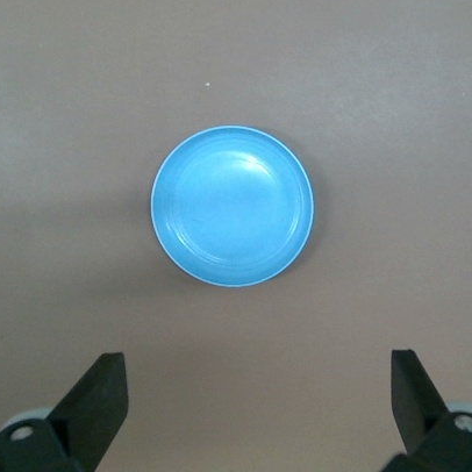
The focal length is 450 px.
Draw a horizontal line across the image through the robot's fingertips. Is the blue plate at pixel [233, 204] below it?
no
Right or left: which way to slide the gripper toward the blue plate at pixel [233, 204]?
left
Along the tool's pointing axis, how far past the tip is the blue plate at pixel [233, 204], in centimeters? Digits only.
40.0
